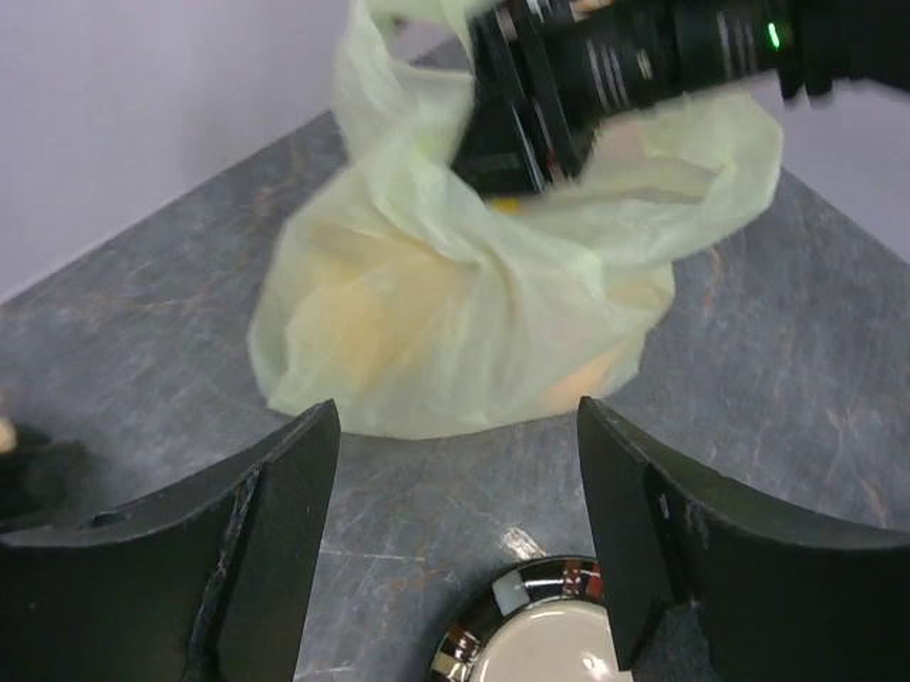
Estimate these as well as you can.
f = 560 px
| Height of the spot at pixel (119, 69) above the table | 0.138 m |
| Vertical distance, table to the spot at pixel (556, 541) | 0.000 m |
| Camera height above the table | 0.464 m |
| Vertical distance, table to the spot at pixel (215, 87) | 0.085 m |
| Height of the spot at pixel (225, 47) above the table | 0.115 m |
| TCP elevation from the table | 0.321 m |
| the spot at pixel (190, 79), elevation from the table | 0.104 m |
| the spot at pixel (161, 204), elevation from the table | 0.000 m |
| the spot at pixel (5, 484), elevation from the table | 0.082 m |
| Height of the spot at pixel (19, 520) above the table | 0.074 m |
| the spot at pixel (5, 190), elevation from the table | 0.090 m |
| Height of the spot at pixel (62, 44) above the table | 0.169 m |
